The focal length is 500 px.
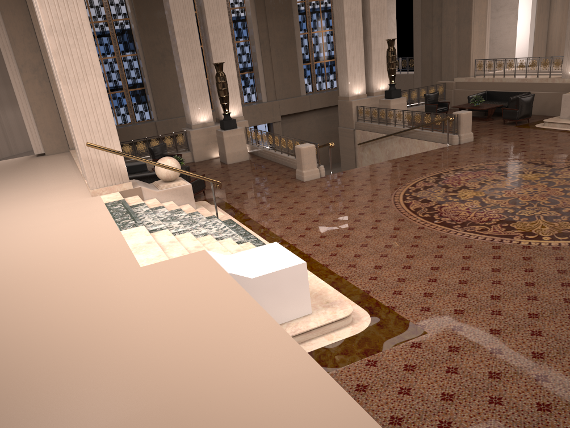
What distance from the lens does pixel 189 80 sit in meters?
15.8

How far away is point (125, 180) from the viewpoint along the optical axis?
932 centimetres

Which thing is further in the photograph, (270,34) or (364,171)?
(270,34)

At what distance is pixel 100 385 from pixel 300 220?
6299 millimetres

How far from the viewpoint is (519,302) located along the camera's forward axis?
5790 millimetres

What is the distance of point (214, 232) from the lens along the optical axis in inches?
317

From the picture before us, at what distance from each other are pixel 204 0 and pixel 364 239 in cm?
1048

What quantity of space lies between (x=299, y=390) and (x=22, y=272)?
4.23m

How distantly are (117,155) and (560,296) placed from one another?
24.2 ft

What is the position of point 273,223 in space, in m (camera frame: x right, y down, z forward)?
(-0.22, 0.19, 9.54)

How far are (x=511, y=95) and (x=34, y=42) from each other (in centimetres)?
1470

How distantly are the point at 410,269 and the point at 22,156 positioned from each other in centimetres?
1797

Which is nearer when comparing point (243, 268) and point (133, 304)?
point (133, 304)

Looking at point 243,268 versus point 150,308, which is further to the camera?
point 243,268

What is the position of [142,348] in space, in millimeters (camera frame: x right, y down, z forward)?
(-1159, 1082, 3960)

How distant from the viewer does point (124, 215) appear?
25.3 feet

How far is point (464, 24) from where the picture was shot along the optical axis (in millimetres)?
19289

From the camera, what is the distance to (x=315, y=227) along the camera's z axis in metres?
9.06

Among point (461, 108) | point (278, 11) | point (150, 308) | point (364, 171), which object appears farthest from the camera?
point (278, 11)

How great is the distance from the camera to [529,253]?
6991 millimetres

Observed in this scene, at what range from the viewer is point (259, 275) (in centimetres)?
540

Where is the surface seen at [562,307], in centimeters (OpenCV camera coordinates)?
(313, 106, 556)

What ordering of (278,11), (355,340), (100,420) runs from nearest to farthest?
(100,420) → (355,340) → (278,11)
